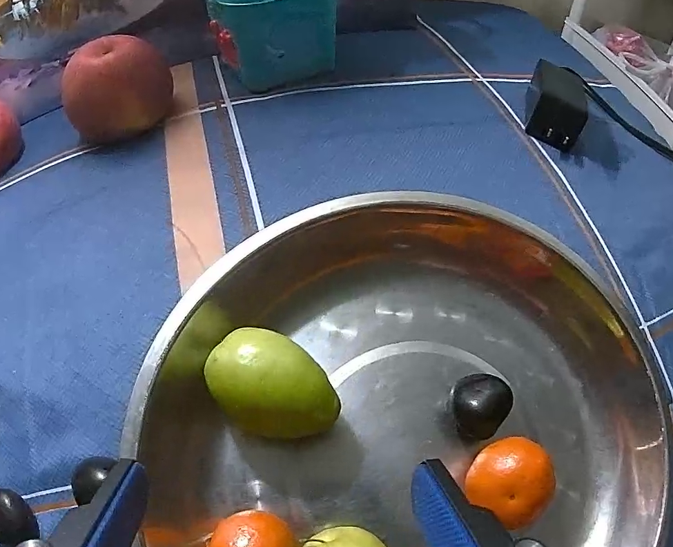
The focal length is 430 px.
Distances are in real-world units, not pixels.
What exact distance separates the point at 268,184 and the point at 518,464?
0.621ft

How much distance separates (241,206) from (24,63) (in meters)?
0.250

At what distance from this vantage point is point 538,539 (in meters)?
0.145

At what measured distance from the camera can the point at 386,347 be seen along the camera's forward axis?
0.626 feet

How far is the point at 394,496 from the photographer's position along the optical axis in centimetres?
15.6

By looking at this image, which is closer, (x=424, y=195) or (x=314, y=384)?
(x=314, y=384)

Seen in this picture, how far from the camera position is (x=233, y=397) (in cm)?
14.9

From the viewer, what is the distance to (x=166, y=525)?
0.126 m

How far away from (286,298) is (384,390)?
0.195ft

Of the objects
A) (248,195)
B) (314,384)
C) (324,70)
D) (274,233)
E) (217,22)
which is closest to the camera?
(314,384)

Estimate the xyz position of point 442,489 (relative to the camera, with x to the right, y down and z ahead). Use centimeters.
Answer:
(2.8, 5.1, 9.2)

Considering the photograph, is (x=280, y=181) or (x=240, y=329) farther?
(x=280, y=181)

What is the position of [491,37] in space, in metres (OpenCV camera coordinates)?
(0.163, -0.246, 0.365)

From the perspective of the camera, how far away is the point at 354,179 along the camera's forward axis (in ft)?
0.793

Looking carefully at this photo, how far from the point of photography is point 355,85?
0.294 metres

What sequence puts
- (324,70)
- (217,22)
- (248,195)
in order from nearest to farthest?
(248,195), (217,22), (324,70)

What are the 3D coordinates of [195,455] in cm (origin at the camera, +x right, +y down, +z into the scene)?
(-5.6, 7.3, 15.2)

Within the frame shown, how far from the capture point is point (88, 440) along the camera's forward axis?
158 millimetres

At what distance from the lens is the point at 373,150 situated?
256 millimetres

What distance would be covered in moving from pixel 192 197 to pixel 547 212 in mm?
213

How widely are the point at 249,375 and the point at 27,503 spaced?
5.24 inches

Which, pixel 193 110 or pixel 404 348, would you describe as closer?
pixel 404 348

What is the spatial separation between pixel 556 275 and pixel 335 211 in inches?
4.32
